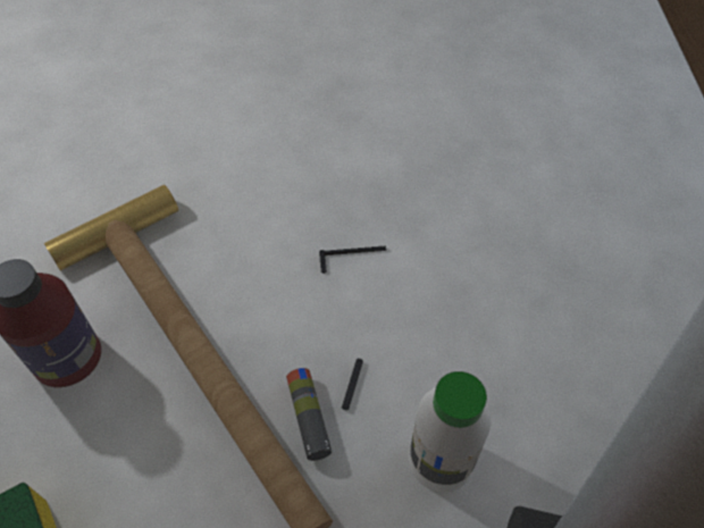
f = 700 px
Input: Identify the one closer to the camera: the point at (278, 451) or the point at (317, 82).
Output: The point at (278, 451).
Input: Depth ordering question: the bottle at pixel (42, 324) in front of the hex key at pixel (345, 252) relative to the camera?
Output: Yes.
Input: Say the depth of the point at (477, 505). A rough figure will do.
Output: 47 centimeters.
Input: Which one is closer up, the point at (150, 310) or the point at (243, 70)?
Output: The point at (150, 310).
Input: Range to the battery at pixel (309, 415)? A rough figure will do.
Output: 49 centimeters.
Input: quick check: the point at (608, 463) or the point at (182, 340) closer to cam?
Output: The point at (608, 463).
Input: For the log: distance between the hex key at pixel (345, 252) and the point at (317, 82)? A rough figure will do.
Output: 22 centimeters.
